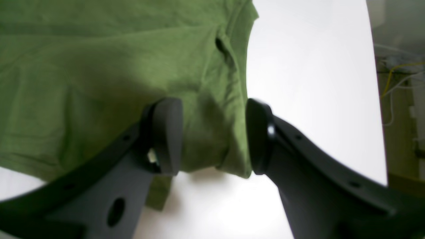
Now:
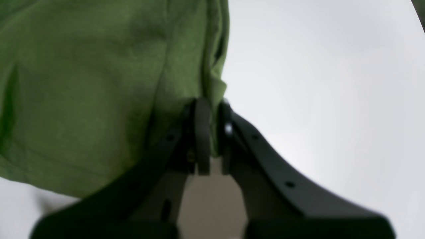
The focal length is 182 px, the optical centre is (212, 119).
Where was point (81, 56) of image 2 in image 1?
[132, 96]
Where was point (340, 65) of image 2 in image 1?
[312, 121]
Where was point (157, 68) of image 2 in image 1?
[189, 113]
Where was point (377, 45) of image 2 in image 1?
[337, 110]
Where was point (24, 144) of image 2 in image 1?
[82, 158]
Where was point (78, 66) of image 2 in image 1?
[129, 103]
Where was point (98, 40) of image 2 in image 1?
[146, 86]
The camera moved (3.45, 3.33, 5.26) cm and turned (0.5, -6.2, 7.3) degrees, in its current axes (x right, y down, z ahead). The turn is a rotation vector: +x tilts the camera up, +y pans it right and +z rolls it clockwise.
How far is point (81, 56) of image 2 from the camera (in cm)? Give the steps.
In image 1: (132, 96)
Lens distortion: small
Corrected for the turn = (132, 96) rotated by (-0.5, 6.2, -7.3) degrees = (152, 107)
Disparity in x = 152 − 81 = 71 px
Pixels from centre = 152 − 212 = -60 px
Depth = (focal length × move right − pixels from centre × move ahead) ÷ disparity = (182 × 3.45 − (-60) × 5.26) ÷ 71 = (627.9 − (-315.6)) ÷ 71 = 943.5 ÷ 71 = 13.3 cm
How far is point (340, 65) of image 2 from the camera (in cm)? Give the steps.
In image 1: (312, 121)
Lens distortion: small
Corrected for the turn = (312, 121) rotated by (-0.5, 6.2, -7.3) degrees = (339, 108)
Disparity in y = 108 − 65 = 43 px
Pixels from centre = 108 − 119 = -11 px
Depth = (focal length × move down − pixels from centre × move ahead) ÷ disparity = (182 × 3.33 − (-11) × 5.26) ÷ 43 = (606.06 − (-57.86)) ÷ 43 = 663.92 ÷ 43 = 15.4 cm
